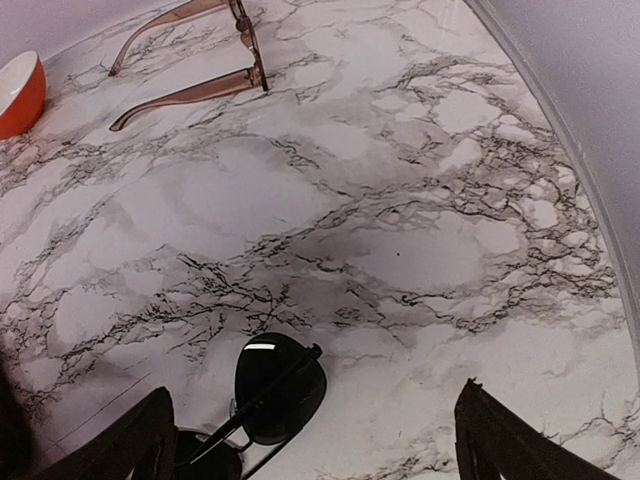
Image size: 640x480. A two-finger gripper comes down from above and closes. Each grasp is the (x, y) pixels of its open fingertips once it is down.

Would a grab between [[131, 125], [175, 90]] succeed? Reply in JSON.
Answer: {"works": false, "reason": "slips"}

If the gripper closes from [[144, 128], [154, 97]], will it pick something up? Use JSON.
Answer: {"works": true}

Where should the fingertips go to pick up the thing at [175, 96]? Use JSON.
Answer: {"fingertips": [[148, 97], [152, 121]]}

